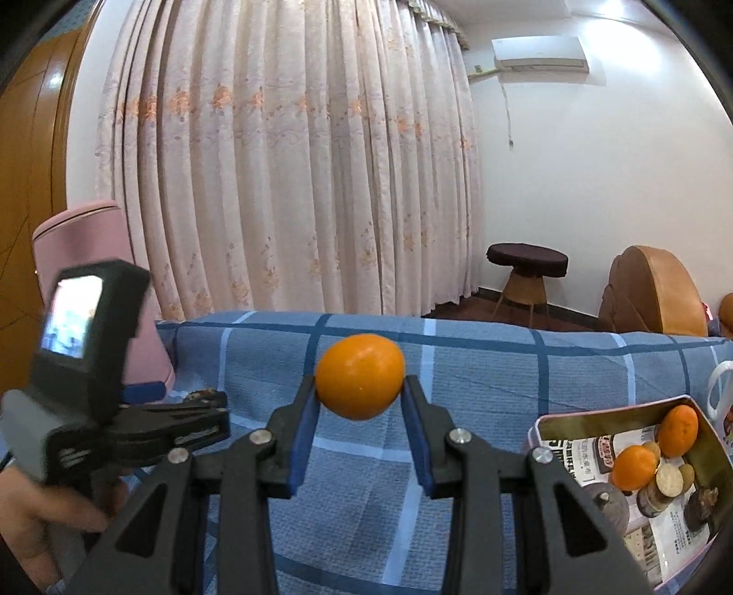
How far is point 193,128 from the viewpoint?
0.681m

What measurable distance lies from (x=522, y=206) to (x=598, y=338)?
228.6 centimetres

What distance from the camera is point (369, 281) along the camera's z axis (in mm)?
1353

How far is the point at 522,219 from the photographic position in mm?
2000

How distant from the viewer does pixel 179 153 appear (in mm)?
658

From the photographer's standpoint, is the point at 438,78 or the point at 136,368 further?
the point at 438,78

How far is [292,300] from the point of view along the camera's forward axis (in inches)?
46.35

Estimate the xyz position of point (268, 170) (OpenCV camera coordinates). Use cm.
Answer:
(-35.0, -56.1, 95.9)

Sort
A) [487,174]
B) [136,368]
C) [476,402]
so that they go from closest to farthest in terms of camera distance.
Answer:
[476,402]
[136,368]
[487,174]

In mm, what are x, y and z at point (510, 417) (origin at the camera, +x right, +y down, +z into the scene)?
(124, 85, 194)

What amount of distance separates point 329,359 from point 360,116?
1.300 m

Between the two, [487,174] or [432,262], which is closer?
[432,262]

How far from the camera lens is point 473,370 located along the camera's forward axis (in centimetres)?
21.7

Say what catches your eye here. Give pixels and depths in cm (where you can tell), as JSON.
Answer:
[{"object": "white mug", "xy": [726, 394]}, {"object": "cloth", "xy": [481, 375], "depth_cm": 21.3}, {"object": "stool", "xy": [526, 266], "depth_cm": 159.9}, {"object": "tin box", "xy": [595, 413]}]

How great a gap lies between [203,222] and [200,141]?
300 mm

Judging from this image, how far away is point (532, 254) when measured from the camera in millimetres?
1633

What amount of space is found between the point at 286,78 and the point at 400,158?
76.6 cm

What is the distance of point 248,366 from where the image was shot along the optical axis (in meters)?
0.268
